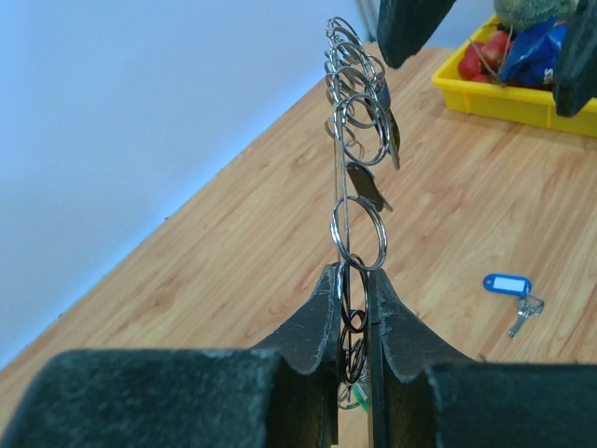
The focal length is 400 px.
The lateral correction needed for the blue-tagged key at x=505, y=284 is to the right.
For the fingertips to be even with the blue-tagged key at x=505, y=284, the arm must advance 13.9 cm.
